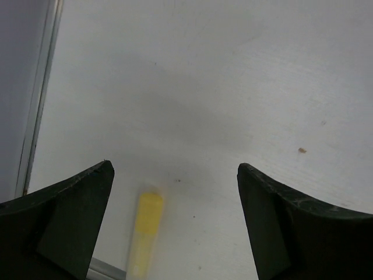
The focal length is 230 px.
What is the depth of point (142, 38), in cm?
19.9
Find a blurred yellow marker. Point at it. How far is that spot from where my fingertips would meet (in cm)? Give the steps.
Where the fingertips would meet: pixel (173, 168), depth ≈ 14.9 cm
Blurred yellow marker: pixel (146, 233), depth ≈ 22.6 cm
Ahead = object depth - fingertip depth = 22.6 - 14.9 = 7.7 cm
Right of the fingertips ≈ -3.1 cm
Down from the fingertips ≈ 7.4 cm
Distance = sqrt(ahead^2 + right^2 + down^2) = sqrt(7.7^2 + (-3.1)^2 + 7.4^2) = 11.1 cm
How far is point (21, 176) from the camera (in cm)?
25.7
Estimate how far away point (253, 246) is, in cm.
11.8
